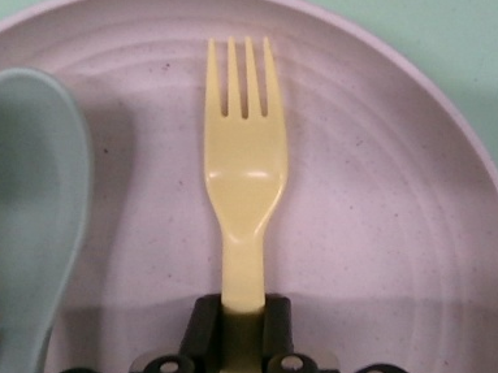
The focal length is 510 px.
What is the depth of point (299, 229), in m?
0.161
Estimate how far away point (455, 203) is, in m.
0.154
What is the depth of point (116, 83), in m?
0.158
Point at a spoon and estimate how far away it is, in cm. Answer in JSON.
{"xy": [26, 180], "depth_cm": 14.8}
